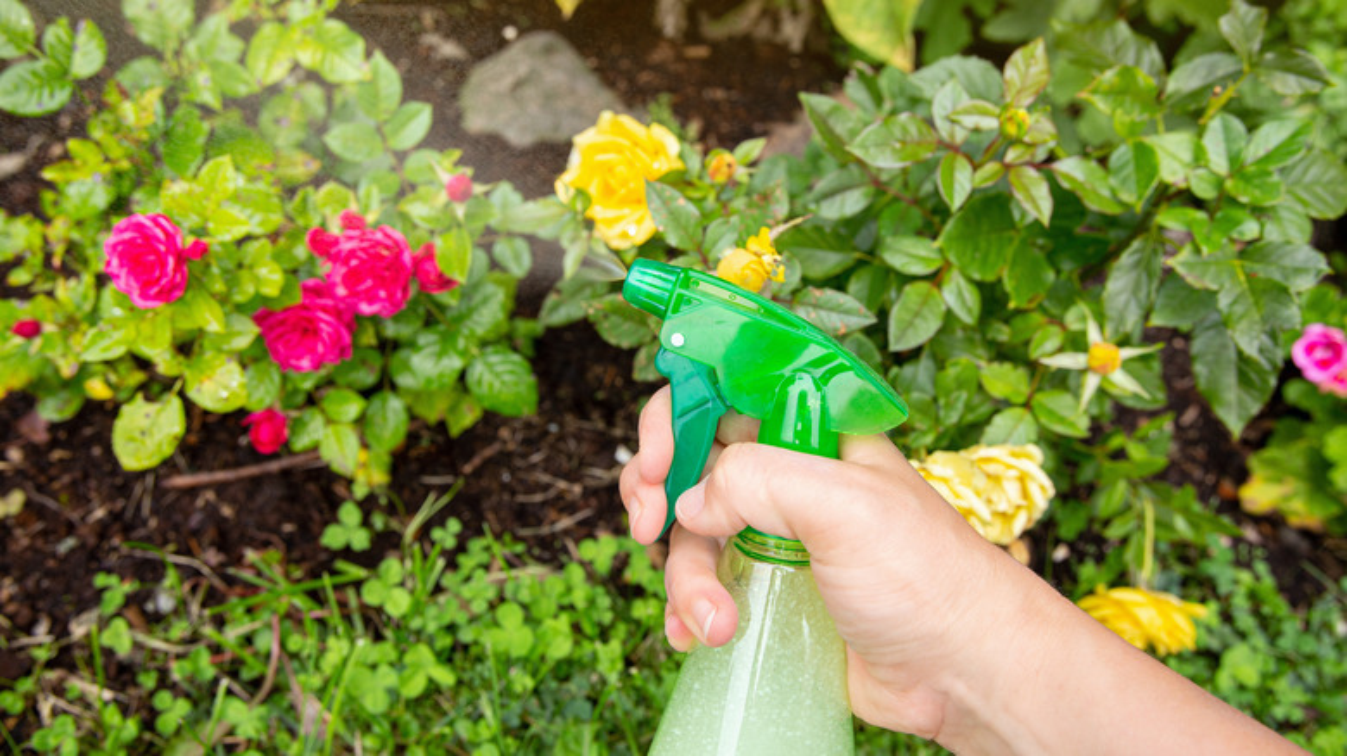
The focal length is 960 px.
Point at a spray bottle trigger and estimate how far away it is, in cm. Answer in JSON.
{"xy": [689, 422], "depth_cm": 37.4}
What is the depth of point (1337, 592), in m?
0.711
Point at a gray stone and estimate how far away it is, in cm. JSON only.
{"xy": [534, 92], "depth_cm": 66.5}
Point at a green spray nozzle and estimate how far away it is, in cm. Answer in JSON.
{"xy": [750, 370], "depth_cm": 33.8}
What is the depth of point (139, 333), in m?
0.448
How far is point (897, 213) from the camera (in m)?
0.474
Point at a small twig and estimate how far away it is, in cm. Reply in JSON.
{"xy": [242, 472], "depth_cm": 62.5}
